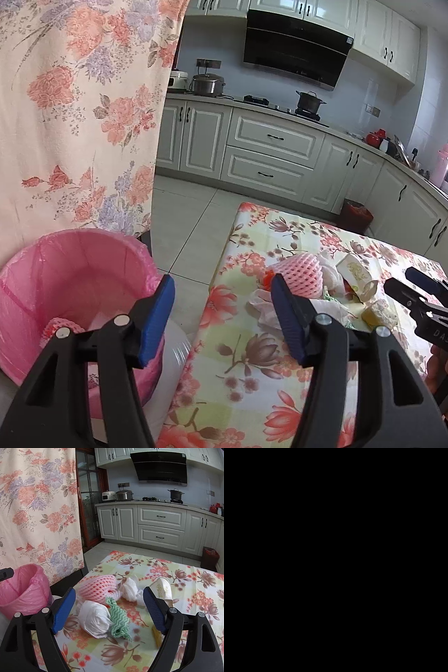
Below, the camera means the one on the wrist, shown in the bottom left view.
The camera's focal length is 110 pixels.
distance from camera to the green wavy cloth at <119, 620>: 19.2 cm.
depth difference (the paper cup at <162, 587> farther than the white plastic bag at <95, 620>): 6.7 cm.
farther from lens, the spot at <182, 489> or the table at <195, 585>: The spot at <182, 489>.
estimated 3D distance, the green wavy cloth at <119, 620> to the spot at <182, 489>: 210.5 cm.
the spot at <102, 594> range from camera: 22.3 cm.
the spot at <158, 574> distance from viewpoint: 33.5 cm.
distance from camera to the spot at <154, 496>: 160.7 cm.
